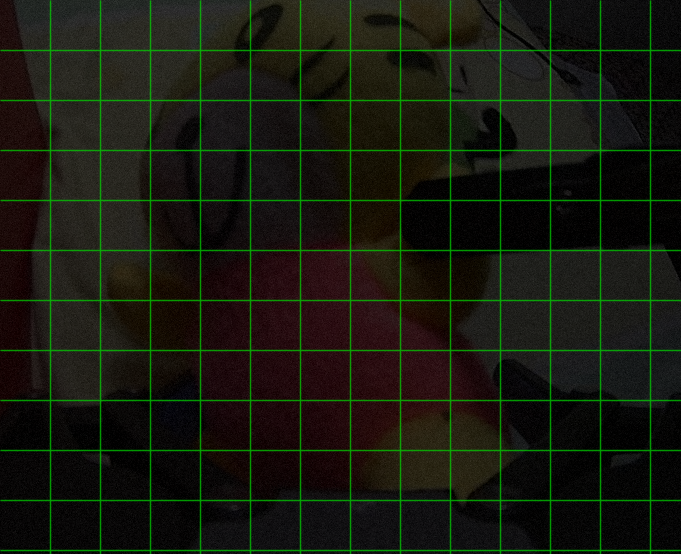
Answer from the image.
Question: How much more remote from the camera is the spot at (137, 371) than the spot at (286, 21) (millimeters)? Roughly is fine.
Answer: 84 mm

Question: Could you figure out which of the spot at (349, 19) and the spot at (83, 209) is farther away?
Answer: the spot at (83, 209)

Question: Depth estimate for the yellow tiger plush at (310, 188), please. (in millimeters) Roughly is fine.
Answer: 102 mm

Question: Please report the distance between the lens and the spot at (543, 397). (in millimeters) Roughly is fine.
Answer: 106 mm

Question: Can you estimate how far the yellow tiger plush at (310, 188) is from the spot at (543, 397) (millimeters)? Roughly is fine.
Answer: 78 mm

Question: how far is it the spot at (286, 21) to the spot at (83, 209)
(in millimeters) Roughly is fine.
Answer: 163 mm

